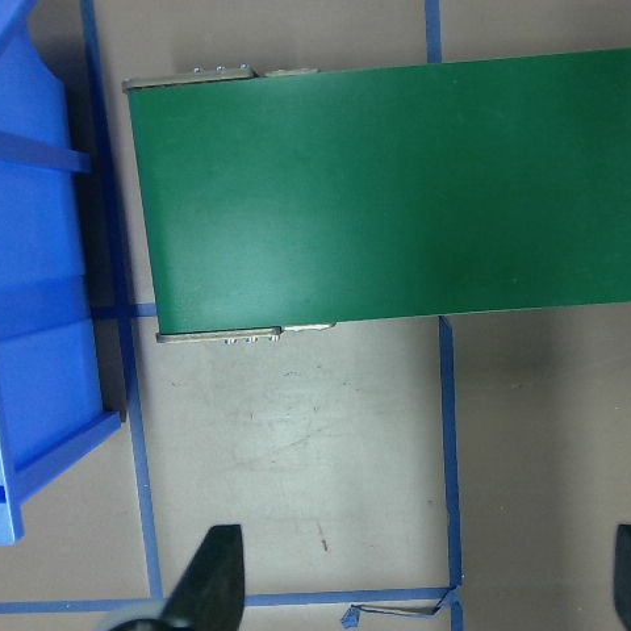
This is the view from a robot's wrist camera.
> Is the blue bin at (34, 417) on the left or right of the gripper as seen in the photo? Tell me briefly.
Left, judging by the image.
> What advance is still needed to bring the fingertips level with the blue bin at (34, 417)? Tell me briefly.
It's 0.21 m.
